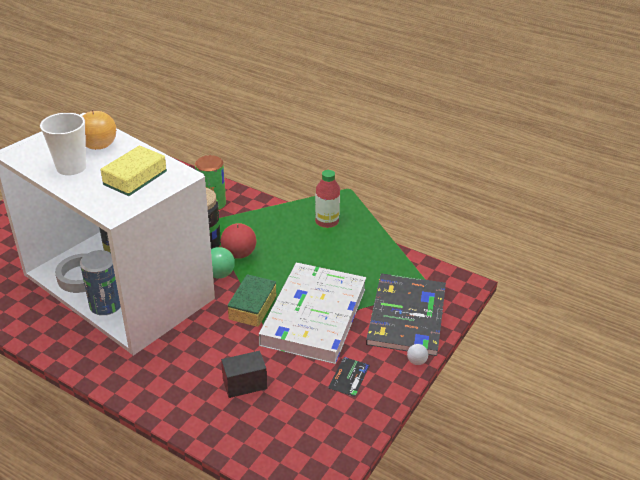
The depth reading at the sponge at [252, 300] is 1.6 metres.
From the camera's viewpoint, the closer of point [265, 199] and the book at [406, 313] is the book at [406, 313].
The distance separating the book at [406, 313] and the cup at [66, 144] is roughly 0.7 metres.
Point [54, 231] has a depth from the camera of 1.7 metres.
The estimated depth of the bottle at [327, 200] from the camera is 1.8 metres.
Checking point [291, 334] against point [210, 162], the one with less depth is point [291, 334].
